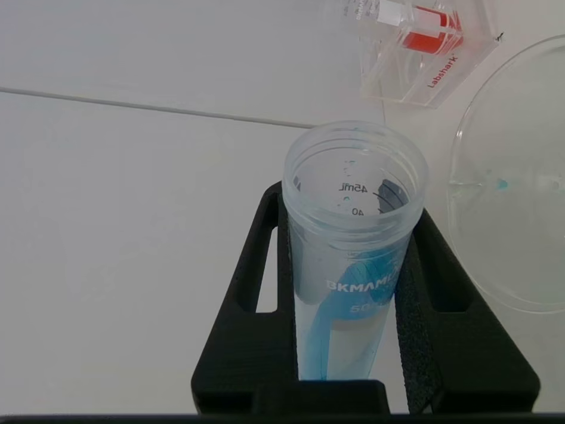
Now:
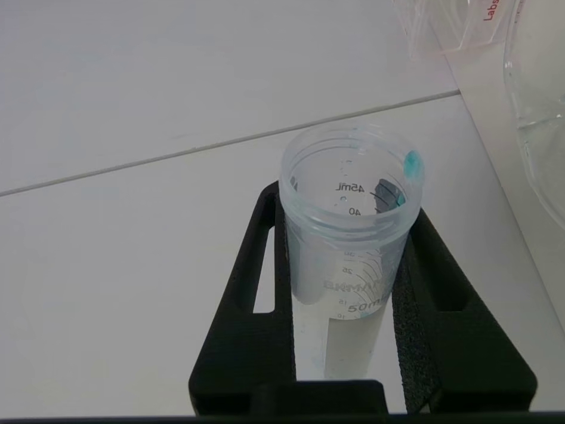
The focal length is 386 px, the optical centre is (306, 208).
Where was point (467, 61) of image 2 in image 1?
[401, 113]
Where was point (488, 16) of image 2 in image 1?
[431, 84]
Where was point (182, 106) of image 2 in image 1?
[121, 55]
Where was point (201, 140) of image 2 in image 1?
[132, 96]
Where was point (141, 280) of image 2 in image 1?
[20, 223]
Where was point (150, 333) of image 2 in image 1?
[15, 284]
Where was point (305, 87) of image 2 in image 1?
[254, 83]
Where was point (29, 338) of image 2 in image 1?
out of view
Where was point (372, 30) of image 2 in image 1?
[328, 55]
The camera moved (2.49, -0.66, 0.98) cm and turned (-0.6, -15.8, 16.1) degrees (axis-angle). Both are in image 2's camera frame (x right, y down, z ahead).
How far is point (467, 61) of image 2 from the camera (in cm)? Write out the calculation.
In image 1: (401, 113)
Lens distortion: small
Corrected for the turn = (401, 113) rotated by (0.6, 15.8, -16.1) degrees = (488, 58)
Parallax in x = 488 - 467 = 21 px
Pixels from centre = 488 - 306 = 182 px
Depth = (focal length * move right - pixels from centre * move ahead) / parallax = (386 * 2.49 - 182 * 0.98) / 21 = (961.14 - 178.36) / 21 = 782.78 / 21 = 37.3 cm
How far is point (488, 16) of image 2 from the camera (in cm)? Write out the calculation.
In image 1: (431, 84)
Lens distortion: small
Corrected for the turn = (431, 84) rotated by (0.6, 15.8, -16.1) degrees = (515, 14)
Parallax in x = 515 - 488 = 27 px
Pixels from centre = 515 - 306 = 209 px
Depth = (focal length * move right - pixels from centre * move ahead) / parallax = (386 * 2.49 - 209 * 0.98) / 27 = (961.14 - 204.82) / 27 = 756.32 / 27 = 28.0 cm
